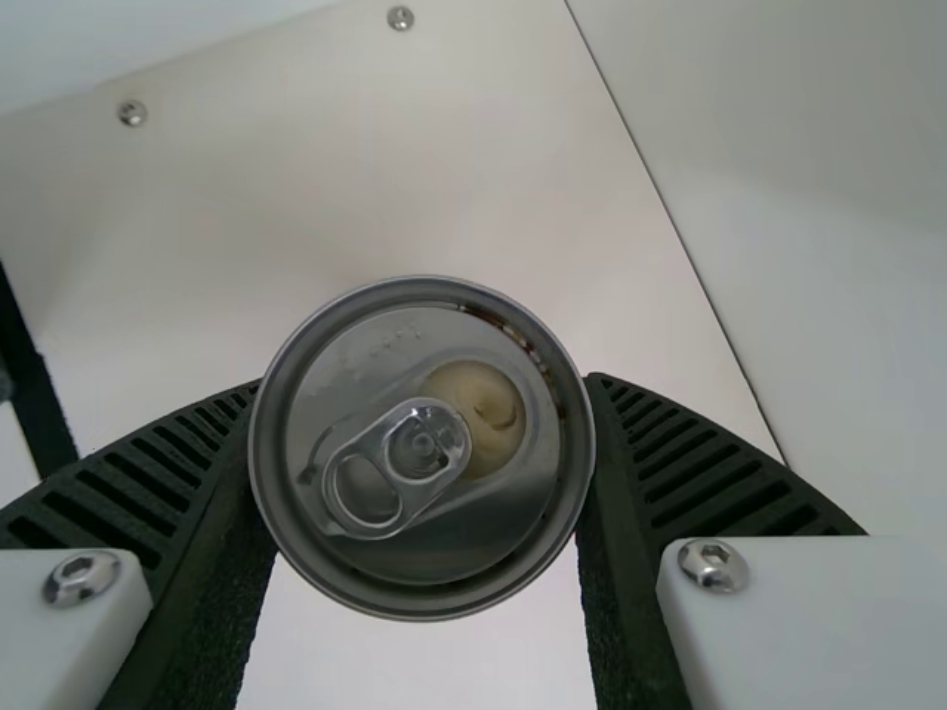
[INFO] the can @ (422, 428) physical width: 5.4 centimetres
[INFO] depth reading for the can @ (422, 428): 8.9 centimetres
